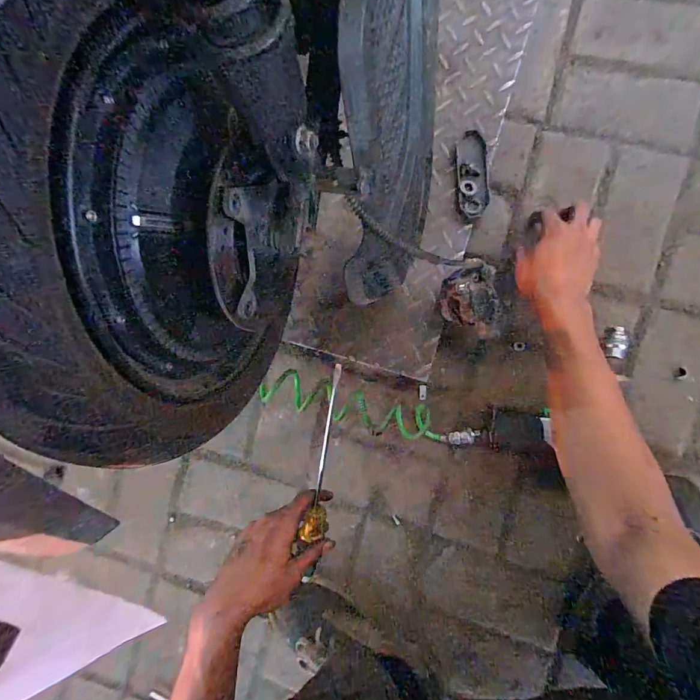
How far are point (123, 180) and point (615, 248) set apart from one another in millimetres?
618

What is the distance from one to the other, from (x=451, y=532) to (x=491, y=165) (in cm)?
56.9

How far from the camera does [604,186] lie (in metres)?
0.555

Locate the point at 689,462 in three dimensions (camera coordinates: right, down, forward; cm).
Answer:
(47.9, 15.9, 52.5)

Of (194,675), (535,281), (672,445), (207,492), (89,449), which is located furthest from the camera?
(207,492)

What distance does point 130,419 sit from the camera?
11.27 inches

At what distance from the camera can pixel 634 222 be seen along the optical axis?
54.9 cm

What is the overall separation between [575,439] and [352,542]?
1.225ft

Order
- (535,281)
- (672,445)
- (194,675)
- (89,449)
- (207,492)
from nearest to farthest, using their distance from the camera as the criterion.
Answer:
(89,449) < (194,675) < (535,281) < (672,445) < (207,492)

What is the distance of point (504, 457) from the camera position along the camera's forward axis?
571mm

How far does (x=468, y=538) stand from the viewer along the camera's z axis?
591mm

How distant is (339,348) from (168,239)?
342 millimetres

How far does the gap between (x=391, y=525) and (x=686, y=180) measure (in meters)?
0.667

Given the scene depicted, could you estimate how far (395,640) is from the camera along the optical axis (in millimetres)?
571

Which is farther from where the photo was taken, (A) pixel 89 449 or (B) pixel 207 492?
(B) pixel 207 492

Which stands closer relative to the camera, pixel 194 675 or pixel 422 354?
pixel 194 675

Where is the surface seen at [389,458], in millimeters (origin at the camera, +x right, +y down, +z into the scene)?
(65, 175, 614)

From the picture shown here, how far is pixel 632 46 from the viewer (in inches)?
21.76

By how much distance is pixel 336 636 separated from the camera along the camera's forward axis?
22.14 inches

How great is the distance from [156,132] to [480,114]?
504mm

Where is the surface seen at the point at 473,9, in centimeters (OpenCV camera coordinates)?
(18.9, -51.6, 58.3)

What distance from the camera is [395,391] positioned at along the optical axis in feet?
1.951

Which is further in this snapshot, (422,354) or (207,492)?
(207,492)
